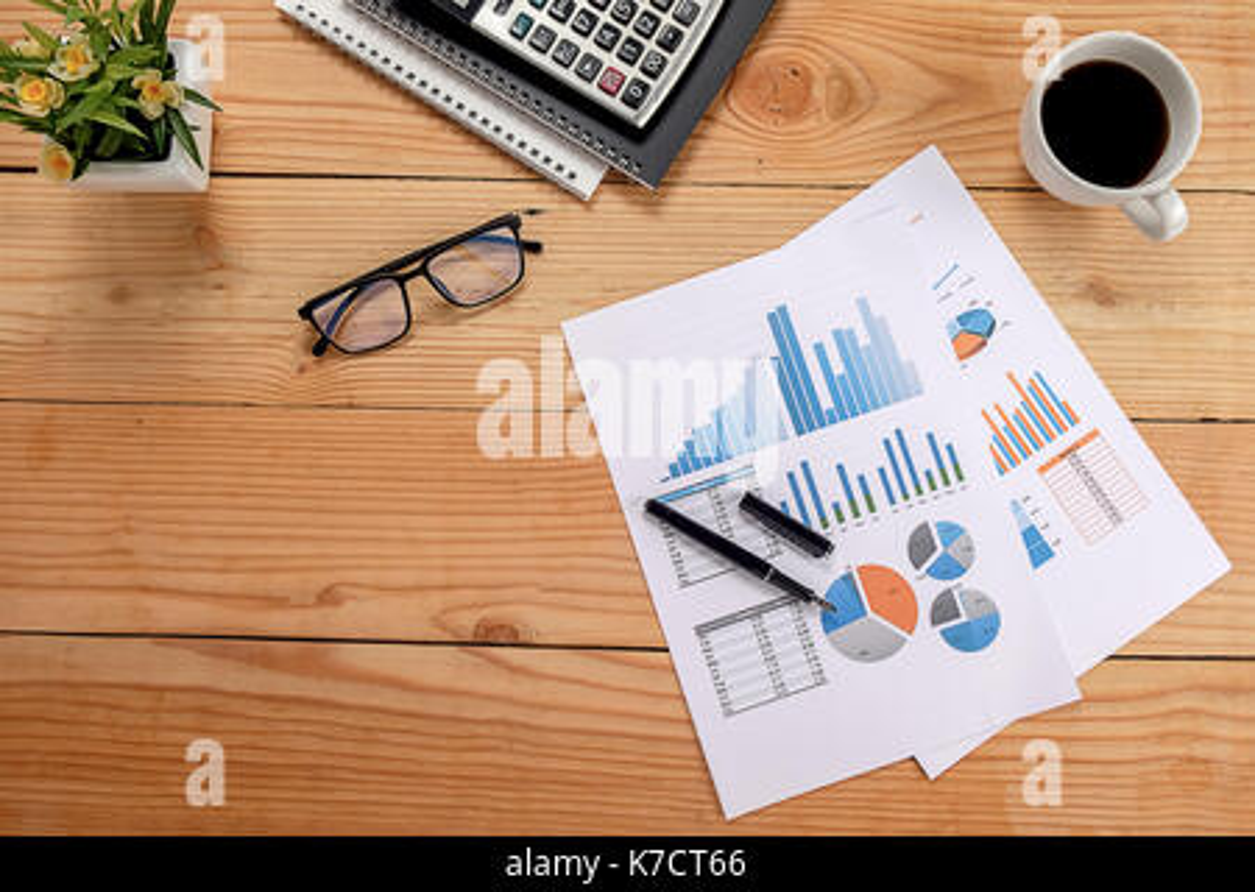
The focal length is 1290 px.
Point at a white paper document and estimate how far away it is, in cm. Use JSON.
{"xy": [899, 491], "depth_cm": 73.1}
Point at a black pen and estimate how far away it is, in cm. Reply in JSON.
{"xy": [734, 553], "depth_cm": 71.9}
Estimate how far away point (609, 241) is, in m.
0.736
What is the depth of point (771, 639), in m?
0.721
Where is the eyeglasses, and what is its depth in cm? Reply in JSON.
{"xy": [436, 263], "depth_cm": 73.4}
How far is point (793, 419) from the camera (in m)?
0.737
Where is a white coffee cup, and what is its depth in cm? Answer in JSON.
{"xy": [1175, 157], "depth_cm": 69.2}
